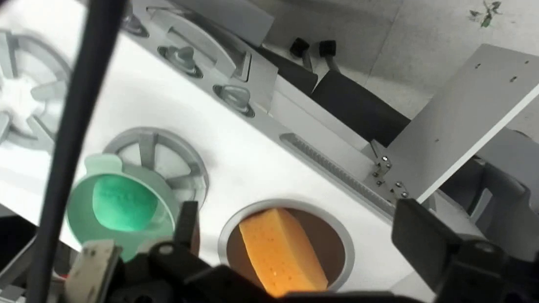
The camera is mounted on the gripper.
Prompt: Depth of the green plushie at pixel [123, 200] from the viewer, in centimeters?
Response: 34 cm

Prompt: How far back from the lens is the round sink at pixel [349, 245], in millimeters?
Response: 418 mm

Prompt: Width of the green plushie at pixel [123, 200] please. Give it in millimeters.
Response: 62 mm

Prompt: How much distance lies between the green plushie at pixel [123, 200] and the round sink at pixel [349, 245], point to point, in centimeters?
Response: 26 cm

